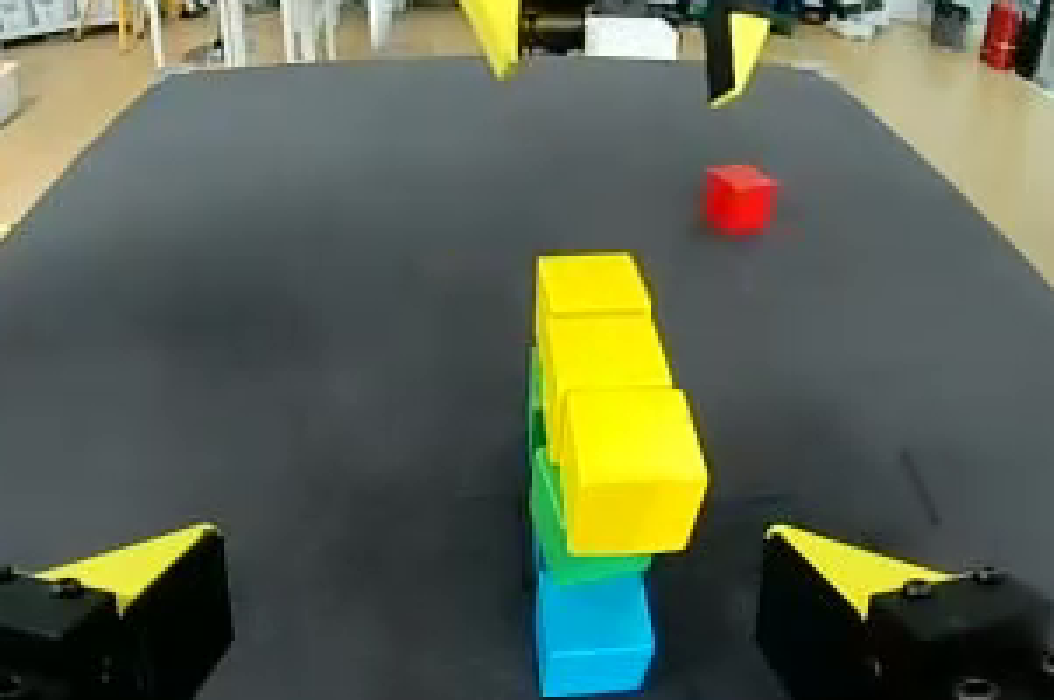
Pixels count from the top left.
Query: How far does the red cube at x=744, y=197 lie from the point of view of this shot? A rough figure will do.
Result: 42 centimetres
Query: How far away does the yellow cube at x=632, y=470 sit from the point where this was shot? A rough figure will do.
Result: 16 centimetres
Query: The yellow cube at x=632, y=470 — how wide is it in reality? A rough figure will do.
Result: 3 centimetres
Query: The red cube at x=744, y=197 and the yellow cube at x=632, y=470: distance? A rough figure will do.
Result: 29 centimetres
